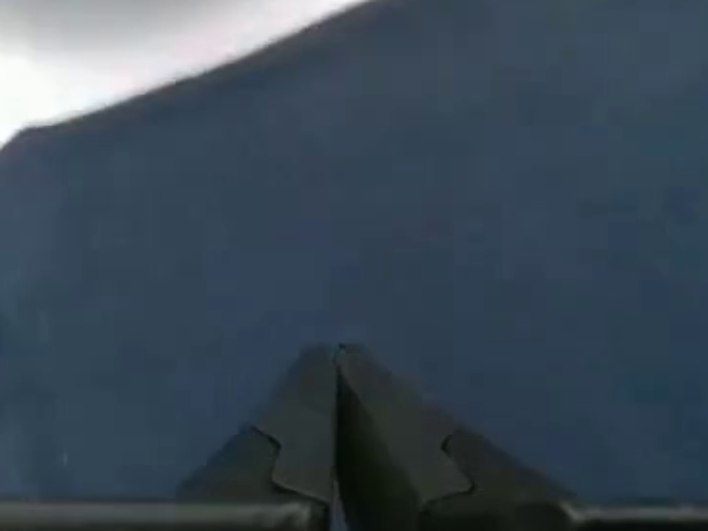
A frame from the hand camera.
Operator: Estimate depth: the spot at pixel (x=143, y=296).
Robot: 14.0 cm
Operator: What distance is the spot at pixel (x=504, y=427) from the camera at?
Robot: 13.1 cm
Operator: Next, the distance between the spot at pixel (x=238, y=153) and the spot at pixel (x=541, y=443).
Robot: 9.0 cm
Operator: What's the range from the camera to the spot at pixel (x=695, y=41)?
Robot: 14.6 cm
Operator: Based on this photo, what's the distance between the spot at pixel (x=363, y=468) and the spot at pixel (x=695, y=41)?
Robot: 12.2 cm
